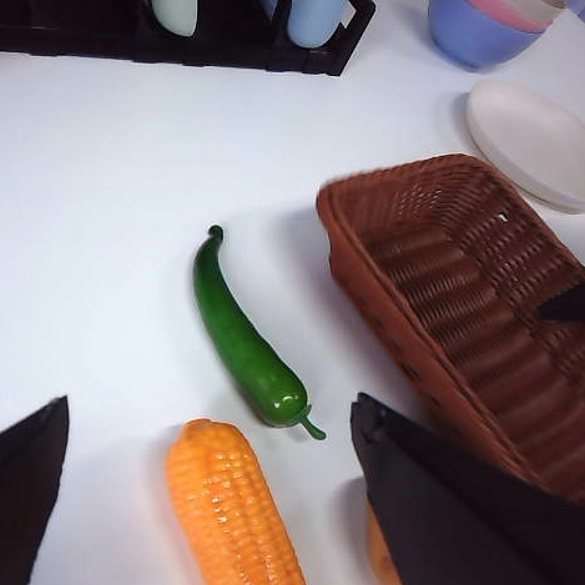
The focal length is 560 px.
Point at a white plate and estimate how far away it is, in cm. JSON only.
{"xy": [539, 137], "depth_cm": 67.9}
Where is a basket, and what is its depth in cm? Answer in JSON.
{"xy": [463, 301], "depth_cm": 44.4}
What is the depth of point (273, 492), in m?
0.332
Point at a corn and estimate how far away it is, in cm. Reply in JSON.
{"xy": [235, 510], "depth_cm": 26.7}
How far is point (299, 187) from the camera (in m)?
0.501
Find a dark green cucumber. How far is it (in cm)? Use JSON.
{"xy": [242, 342], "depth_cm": 35.0}
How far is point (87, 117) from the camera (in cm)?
47.2
